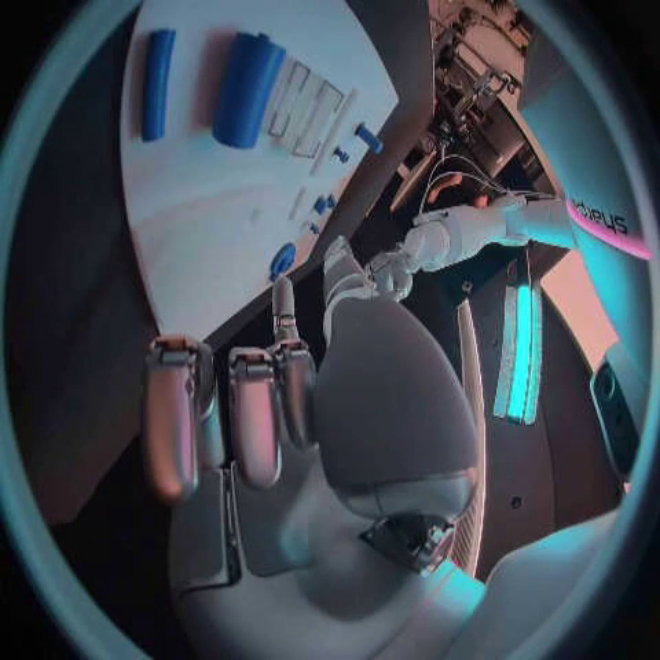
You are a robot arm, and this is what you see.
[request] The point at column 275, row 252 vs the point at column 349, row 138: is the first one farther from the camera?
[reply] Yep.
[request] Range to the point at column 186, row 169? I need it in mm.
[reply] It's about 92 mm away.
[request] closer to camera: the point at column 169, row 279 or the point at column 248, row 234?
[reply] That's the point at column 169, row 279.
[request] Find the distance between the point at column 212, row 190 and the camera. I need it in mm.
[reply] Estimated at 125 mm.
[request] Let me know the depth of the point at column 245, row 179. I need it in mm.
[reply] It's about 147 mm away.
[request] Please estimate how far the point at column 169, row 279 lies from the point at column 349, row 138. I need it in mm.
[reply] Looks like 278 mm.
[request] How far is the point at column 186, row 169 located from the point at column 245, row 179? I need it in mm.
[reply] Somewhere around 64 mm.
